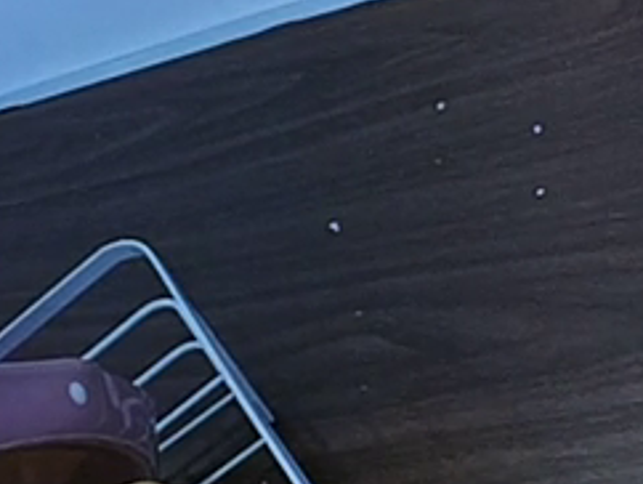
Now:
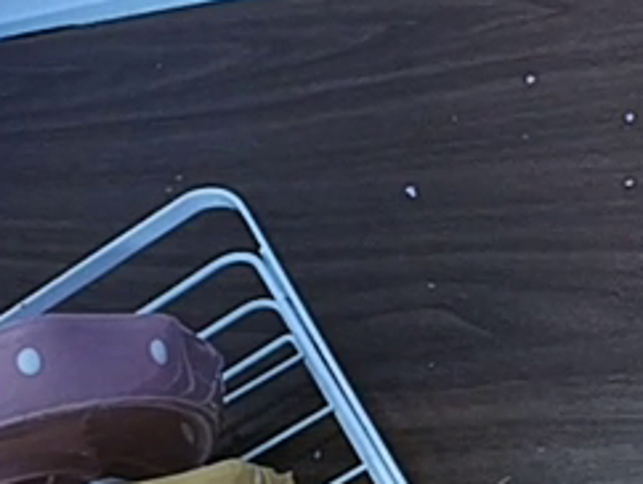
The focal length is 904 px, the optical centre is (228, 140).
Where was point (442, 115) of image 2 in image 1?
[360, 151]
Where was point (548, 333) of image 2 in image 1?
[472, 345]
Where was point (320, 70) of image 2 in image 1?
[244, 122]
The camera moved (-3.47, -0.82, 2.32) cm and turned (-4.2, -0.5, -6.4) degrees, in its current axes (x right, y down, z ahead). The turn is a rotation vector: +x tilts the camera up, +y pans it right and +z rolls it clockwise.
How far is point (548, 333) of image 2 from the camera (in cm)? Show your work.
In image 1: (472, 345)
Lens distortion: too large to triangulate
Estimated depth ≈ 36.0 cm
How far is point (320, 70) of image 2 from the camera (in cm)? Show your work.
In image 1: (244, 122)
Lens distortion: small
Corrected for the turn = (244, 122) rotated by (4.2, 0.5, 6.4) degrees = (258, 58)
Shift in x = 258 - 320 = -62 px
Pixels from centre = 258 - 228 = 30 px
Depth = (focal length * move right - pixels from centre * move ahead) / shift = (904 * (-3.47) - 30 * 2.32) / (-62) = (-3136.88 - 69.6) / (-62) = -3206.48 / (-62) = 51.7 cm
